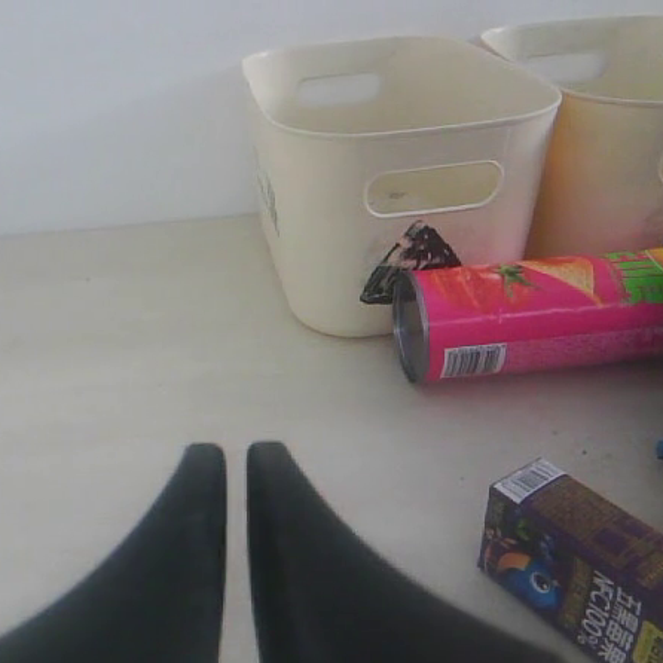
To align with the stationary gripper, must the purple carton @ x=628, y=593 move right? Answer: nope
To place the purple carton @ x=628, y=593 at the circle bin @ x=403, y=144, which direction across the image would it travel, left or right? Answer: left
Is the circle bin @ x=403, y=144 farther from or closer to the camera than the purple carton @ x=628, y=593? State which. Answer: farther
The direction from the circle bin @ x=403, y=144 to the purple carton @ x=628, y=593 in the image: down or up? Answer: down
